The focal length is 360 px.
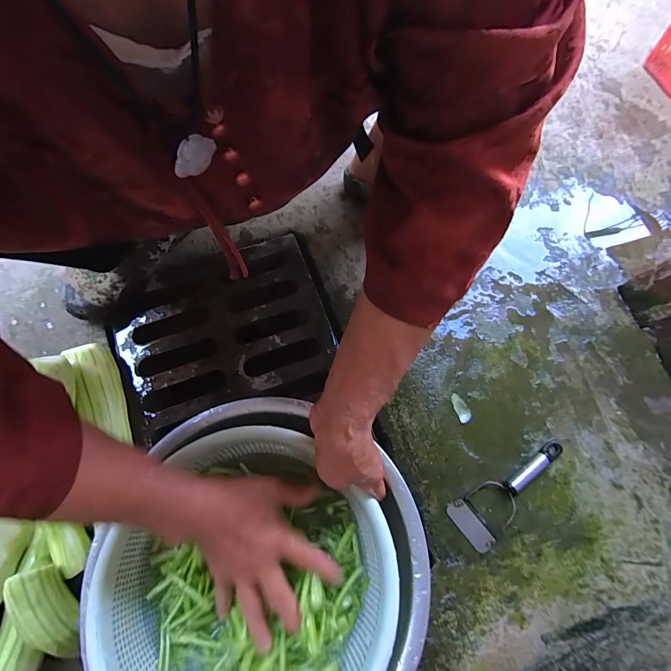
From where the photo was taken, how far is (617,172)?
0.665m

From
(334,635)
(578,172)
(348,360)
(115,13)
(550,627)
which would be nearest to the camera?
(115,13)

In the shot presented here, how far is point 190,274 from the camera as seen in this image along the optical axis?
564mm

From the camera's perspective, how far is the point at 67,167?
0.207 metres

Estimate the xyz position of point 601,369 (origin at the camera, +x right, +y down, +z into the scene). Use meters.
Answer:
(0.388, 0.050, 0.523)

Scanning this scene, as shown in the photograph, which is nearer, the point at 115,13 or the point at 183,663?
the point at 115,13

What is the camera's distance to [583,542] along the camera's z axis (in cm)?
43.5

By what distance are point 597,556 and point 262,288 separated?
555 millimetres

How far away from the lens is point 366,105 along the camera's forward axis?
235 mm

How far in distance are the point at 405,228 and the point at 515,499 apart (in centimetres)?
37.3

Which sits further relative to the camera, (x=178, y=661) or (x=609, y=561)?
(x=609, y=561)

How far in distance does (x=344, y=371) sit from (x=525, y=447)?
0.321 metres

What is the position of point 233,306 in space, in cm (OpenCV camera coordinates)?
(-15.4, -4.3, 54.1)

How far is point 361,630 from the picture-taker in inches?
13.75

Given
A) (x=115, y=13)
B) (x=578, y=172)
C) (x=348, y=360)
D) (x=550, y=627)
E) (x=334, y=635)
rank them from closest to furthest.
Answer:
(x=115, y=13) → (x=348, y=360) → (x=334, y=635) → (x=550, y=627) → (x=578, y=172)

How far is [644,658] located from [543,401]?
0.886ft

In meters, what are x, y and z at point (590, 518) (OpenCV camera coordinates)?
(0.317, 0.228, 0.446)

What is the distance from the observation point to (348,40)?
0.186m

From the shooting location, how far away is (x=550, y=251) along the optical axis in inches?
23.73

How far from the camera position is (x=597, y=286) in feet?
1.904

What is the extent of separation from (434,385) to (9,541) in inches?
20.06

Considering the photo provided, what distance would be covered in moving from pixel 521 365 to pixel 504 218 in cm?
34.2

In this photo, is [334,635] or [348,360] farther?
[334,635]
